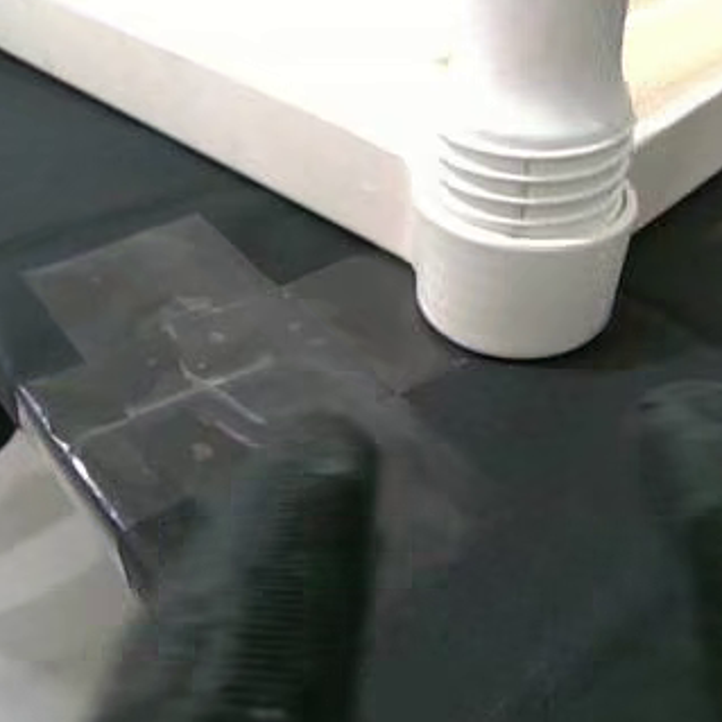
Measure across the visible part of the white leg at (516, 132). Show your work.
Actual size ~ 4.3 cm
Endpoints: (442, 132), (633, 134)
Size in pixels = sqrt((633 - 442)**2 + (134 - 132)**2) = 191 px
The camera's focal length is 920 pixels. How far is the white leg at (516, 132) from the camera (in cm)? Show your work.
Distance from the camera = focal length * actual size / size in pixels = 920 * 4.3 / 191 = 20.7 cm
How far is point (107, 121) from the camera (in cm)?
32.4
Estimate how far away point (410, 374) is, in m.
0.230
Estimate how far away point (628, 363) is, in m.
0.225
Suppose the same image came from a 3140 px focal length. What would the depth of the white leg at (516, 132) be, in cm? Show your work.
Distance from the camera = focal length * actual size / size in pixels = 3140 * 4.3 / 191 = 70.7 cm
